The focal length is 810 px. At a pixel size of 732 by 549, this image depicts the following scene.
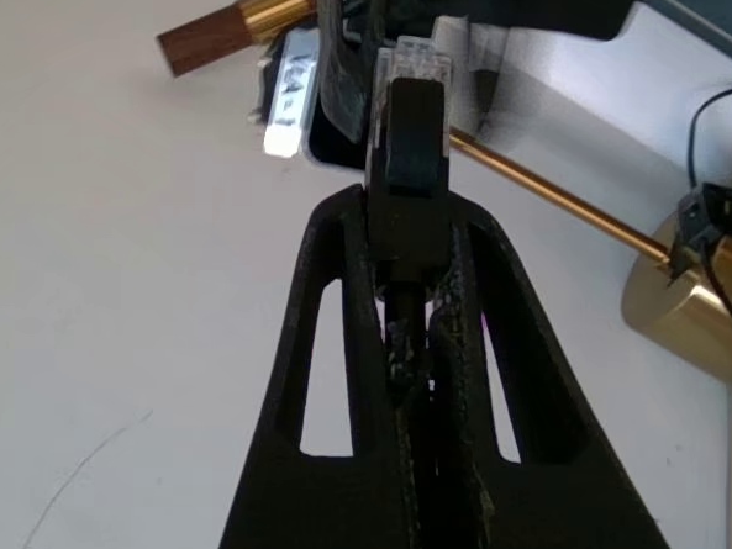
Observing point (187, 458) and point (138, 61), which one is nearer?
point (187, 458)

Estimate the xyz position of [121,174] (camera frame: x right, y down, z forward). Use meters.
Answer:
(-0.162, -0.066, 0.519)

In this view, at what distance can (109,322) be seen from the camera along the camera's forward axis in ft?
1.49

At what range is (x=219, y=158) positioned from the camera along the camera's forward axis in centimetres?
56.4

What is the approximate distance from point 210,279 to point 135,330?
61mm

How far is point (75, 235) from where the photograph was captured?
479 millimetres

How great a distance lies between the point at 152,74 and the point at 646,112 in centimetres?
47.7

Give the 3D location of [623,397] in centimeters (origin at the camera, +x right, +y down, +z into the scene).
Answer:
(18.3, 8.7, 58.0)

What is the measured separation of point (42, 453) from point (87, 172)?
193 mm

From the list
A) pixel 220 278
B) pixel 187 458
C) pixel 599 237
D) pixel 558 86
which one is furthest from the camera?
pixel 558 86

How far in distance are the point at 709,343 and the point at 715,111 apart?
10.93 inches

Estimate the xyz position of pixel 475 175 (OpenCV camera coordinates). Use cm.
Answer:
(8.9, -8.2, 66.2)

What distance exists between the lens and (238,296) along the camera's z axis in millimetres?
500

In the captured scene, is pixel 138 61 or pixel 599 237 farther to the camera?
pixel 599 237

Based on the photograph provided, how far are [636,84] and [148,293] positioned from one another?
52.1cm

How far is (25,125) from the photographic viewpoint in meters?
0.51

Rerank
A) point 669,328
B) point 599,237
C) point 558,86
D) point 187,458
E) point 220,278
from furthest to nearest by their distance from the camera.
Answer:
point 558,86, point 599,237, point 669,328, point 220,278, point 187,458

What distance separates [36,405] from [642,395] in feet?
1.35

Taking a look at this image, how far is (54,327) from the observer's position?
439 mm

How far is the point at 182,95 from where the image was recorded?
58.3 cm

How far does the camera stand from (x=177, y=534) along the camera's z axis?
399 mm

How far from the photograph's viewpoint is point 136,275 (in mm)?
480
